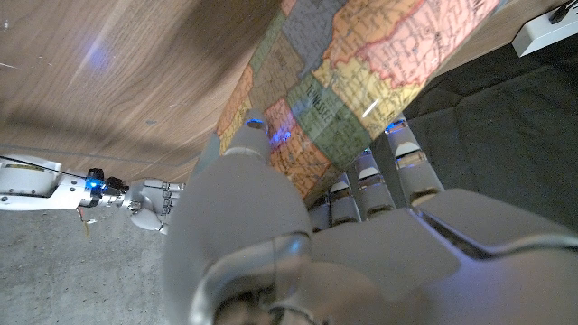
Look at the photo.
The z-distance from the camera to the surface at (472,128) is sixty-two centimetres.
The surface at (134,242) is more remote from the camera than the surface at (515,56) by twenty-eight centimetres.
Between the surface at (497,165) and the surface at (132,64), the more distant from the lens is the surface at (497,165).
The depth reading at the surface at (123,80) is thirty-eight centimetres.
